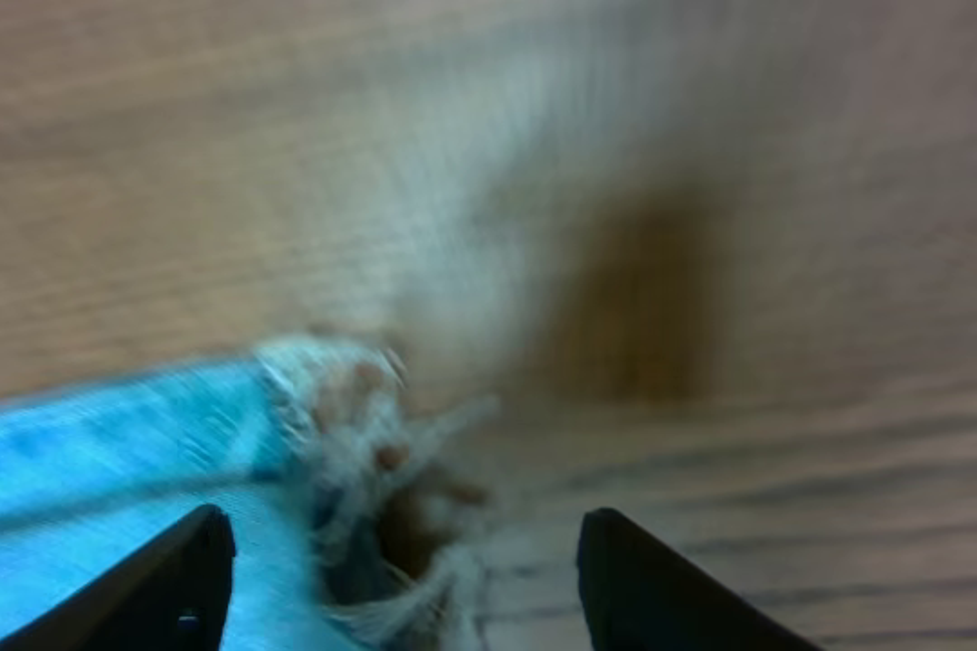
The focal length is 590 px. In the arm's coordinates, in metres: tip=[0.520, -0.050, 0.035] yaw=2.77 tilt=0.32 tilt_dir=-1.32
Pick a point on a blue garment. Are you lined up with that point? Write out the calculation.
Blue garment: at (0, 503)
Where the gripper would land: (436, 450)
Error right in the image ≈ -0.123 m
Error up in the image ≈ -0.028 m
Image right, in the arm's axes = (cos(yaw), sin(yaw)) = (cos(2.77), sin(2.77)) = (-0.932, 0.363)
Image up, in the arm's axes = (-sin(yaw), cos(yaw)) = (-0.363, -0.932)
Move = error right * image right + error up * image up = -0.123 * (-0.932, 0.363) + (-0.028) * (-0.363, -0.932) = (0.125, -0.019) m
Goal = tip + move = (0.520, -0.050) + (0.125, -0.019) = (0.645, -0.069) m
Distance to move = sqrt(0.125^2 + (-0.019)^2) = 0.126 m
Lined up (within 0.02 m)? 0.126 >= 0.02, so no
